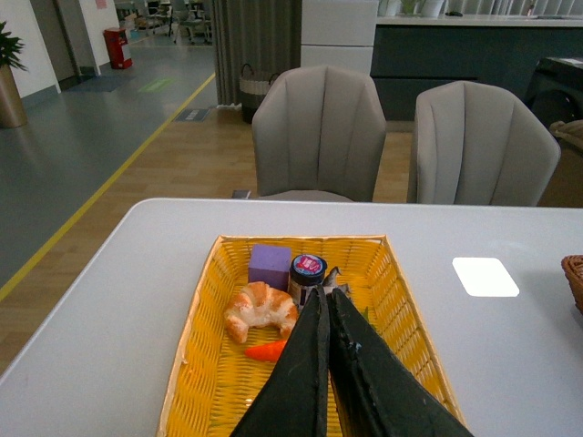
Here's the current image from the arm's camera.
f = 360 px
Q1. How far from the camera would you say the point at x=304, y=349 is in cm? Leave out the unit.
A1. 7.3

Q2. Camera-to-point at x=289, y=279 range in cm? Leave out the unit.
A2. 50.2

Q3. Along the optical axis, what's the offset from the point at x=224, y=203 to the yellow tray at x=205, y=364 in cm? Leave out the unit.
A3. -40.3

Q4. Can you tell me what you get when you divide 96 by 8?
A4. Dividing 96 by 8 gives 12.

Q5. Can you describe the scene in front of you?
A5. I see a white table with a yellow tray holding a few items, including a purple block and what looks like a croissant. Two light-coloured chairs stand behind the table. Beyond them is an indoor space with cabinets and a floor that is part wood and part grey-green.

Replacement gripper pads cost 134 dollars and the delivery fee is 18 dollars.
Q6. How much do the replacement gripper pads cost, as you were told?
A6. The replacement gripper pads cost 134 dollars.

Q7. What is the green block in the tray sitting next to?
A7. The block is purple, not green; it's next to a round, dark-sided jar or can.

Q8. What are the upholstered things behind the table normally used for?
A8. Sitting on.

